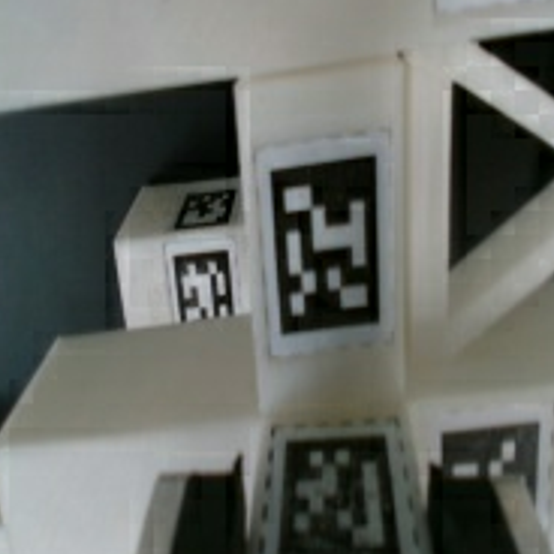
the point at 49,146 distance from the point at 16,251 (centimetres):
3.3
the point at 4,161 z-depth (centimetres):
20.2
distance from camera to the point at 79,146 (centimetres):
19.7
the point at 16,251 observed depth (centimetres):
21.1
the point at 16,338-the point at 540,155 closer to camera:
point at 540,155
